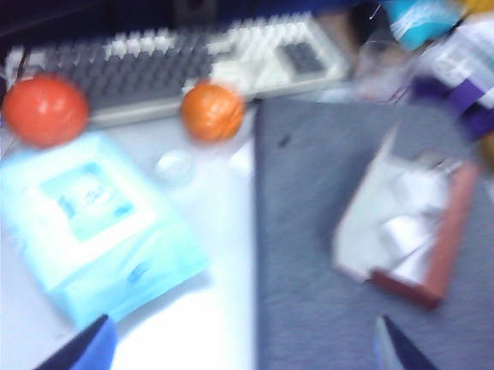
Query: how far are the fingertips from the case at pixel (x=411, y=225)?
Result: 12.7 inches
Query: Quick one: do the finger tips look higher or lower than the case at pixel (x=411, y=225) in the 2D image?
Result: lower
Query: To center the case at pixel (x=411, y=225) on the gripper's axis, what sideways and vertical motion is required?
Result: 5.3 inches to the right, 6.3 inches down
